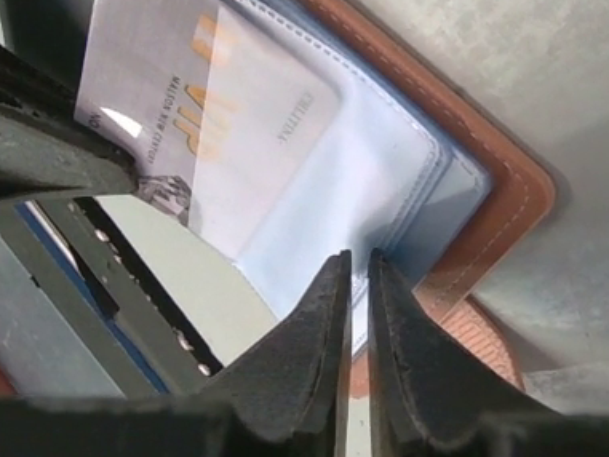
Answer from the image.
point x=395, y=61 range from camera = 0.120 m
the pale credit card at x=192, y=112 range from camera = 0.157 m
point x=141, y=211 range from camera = 0.243 m
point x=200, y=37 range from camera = 0.139 m
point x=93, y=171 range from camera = 0.185 m
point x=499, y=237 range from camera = 0.125 m
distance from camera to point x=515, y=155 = 0.113 m
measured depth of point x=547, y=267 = 0.125 m
